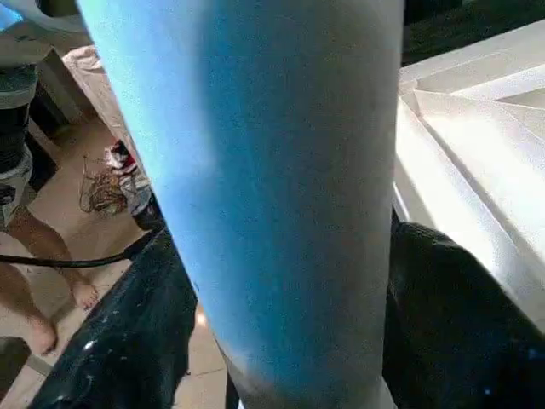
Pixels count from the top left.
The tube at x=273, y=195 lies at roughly 0.05 metres from the camera.
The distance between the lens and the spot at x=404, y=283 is 0.08 metres.
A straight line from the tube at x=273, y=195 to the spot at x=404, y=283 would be 0.05 metres long.
